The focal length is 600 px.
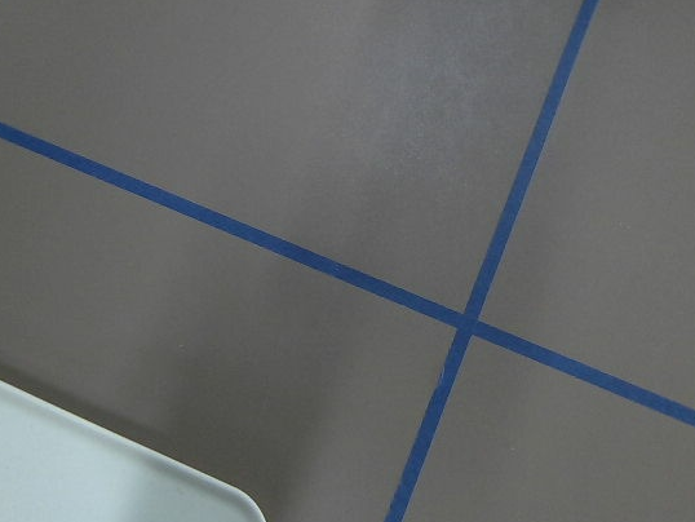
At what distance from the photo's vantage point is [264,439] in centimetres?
37.5

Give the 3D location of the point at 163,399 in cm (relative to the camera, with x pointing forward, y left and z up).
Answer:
(37.6, 11.7, -8.9)

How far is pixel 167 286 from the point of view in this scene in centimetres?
38.9

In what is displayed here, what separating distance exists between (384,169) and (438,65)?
0.088 meters

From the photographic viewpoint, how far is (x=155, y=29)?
16.54 inches

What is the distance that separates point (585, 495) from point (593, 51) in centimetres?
30.4

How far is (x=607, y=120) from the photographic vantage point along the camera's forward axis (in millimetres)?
426

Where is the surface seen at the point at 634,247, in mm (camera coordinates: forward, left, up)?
(411, -194, 9)

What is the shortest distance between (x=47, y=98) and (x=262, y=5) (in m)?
0.166

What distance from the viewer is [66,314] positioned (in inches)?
15.03

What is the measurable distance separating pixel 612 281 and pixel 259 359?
241mm

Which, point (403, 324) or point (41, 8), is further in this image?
point (41, 8)

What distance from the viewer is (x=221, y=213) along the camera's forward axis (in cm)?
39.9

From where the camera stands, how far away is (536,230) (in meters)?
0.409

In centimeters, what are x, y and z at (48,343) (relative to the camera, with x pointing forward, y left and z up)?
(37.8, 19.3, -5.3)

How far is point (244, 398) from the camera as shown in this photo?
0.379m

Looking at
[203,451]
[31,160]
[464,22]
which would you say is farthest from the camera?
[464,22]

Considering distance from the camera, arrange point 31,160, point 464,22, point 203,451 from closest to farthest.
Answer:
point 203,451 < point 31,160 < point 464,22

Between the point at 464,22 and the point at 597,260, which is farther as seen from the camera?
the point at 464,22

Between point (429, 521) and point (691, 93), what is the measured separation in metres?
0.346

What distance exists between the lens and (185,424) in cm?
37.4

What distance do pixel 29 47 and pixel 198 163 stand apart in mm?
150
